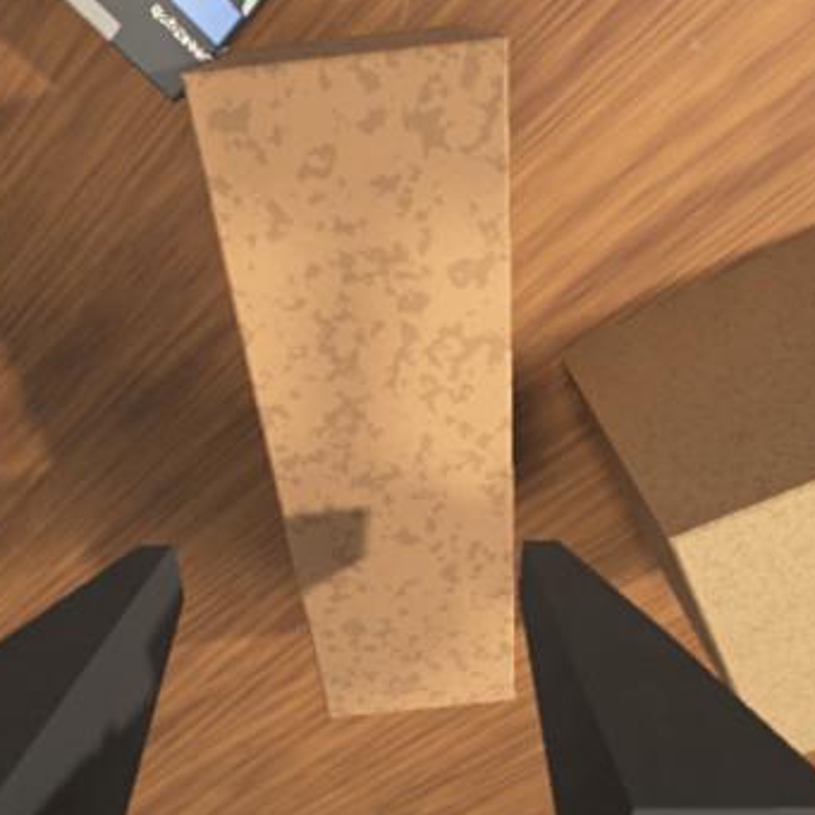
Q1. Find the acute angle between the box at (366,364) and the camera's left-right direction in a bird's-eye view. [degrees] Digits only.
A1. 85

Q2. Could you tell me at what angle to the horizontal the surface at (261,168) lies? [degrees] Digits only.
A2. 0

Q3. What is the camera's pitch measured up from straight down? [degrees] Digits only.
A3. 31

